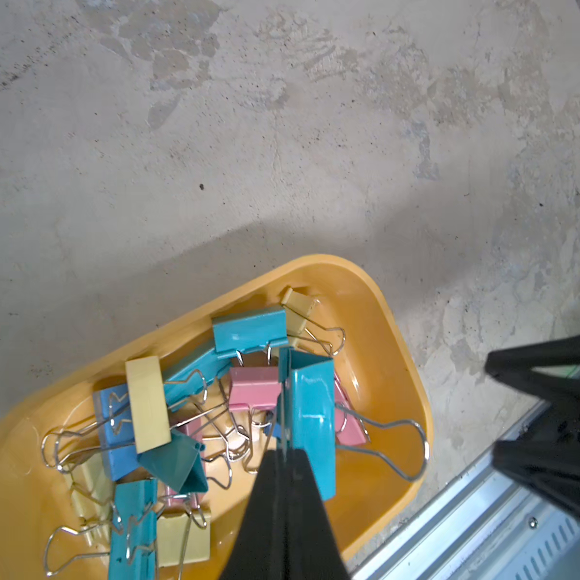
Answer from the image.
**Question:** Looking at the picture, what's the actual width of the teal clip at pixel 252,331?
(A) 4.4 centimeters
(B) 2.6 centimeters
**Answer:** B

**Question:** The teal clip at pixel 252,331 length?
(A) 0.8 centimeters
(B) 2.7 centimeters
(C) 4.9 centimeters
(D) 1.5 centimeters
**Answer:** C

